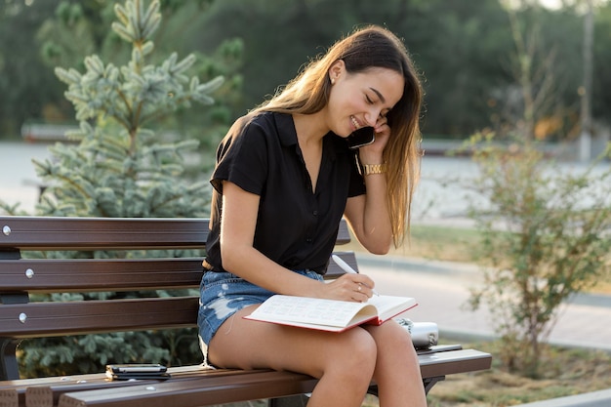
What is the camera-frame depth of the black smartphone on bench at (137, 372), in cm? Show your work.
Edge pixels: (105, 373), (168, 373)
Actual size parallel to the image plane: about 18.1 cm
Size in the image = 168 - 105 = 63 px
Focal length: about 1870 px
Depth = focal length * actual size / size in the image = 1870 * 18.1 / 63 = 537.3 cm
